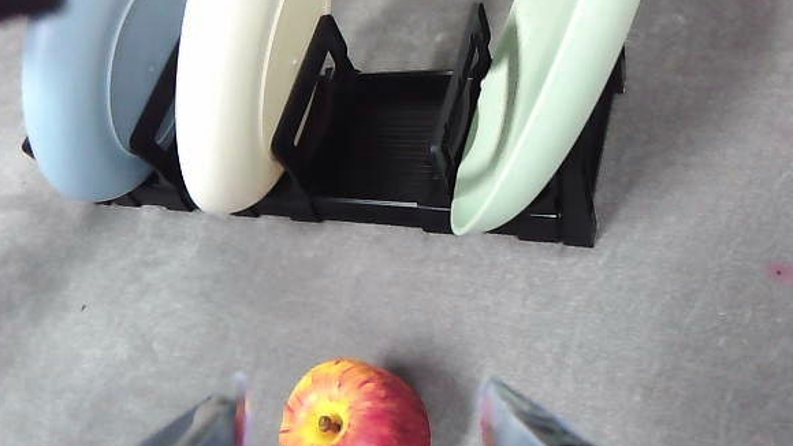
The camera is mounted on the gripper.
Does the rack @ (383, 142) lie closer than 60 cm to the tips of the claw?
Yes

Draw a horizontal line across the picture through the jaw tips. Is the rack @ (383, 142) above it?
Yes

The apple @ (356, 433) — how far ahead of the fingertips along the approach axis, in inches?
4.6 in

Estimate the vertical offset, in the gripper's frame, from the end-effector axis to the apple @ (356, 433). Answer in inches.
Down 3.6 in

